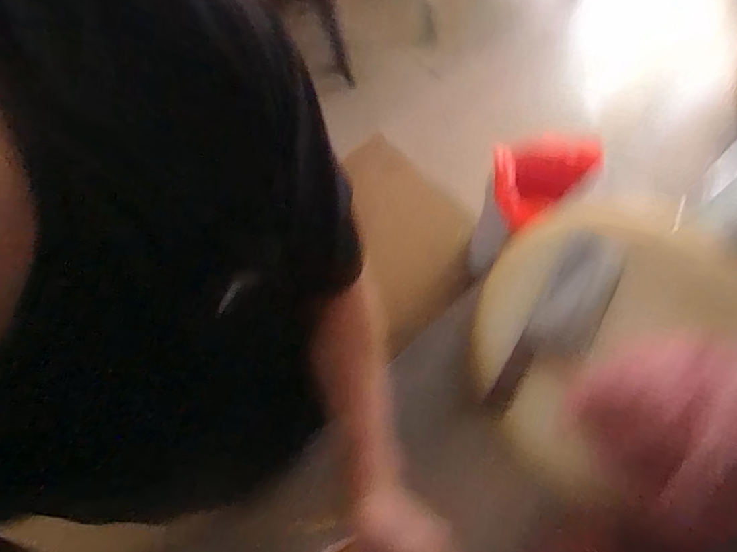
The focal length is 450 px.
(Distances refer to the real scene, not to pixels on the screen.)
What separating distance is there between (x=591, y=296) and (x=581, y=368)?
0.102 meters

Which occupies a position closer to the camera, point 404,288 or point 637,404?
point 637,404

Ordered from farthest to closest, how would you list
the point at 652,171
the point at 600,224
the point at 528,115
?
the point at 528,115, the point at 652,171, the point at 600,224

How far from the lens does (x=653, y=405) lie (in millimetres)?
551

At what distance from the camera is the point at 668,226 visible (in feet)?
1.981

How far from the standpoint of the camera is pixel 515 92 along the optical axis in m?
2.525

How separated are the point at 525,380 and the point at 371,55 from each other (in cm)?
166.0

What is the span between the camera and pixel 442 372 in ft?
2.124

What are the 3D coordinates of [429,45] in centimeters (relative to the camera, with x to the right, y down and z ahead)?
(25.1, -93.3, 183.1)

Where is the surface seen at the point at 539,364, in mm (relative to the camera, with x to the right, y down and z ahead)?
(238, 124, 615)

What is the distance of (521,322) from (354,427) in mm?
347

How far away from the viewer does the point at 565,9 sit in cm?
211.4

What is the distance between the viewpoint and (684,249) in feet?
1.923

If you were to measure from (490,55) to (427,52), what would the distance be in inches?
34.04

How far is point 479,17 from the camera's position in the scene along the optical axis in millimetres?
2493

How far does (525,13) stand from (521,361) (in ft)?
7.403

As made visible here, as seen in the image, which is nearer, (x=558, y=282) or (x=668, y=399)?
(x=668, y=399)

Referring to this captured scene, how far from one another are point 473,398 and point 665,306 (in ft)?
0.922

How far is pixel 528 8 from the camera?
223.6 cm

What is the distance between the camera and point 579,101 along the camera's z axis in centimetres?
235.2

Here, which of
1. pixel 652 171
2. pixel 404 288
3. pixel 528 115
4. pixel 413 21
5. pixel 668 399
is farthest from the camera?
pixel 528 115

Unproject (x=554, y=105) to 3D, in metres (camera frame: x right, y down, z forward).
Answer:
(1.006, -0.917, 2.415)

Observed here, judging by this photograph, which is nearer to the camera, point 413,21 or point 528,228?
point 528,228
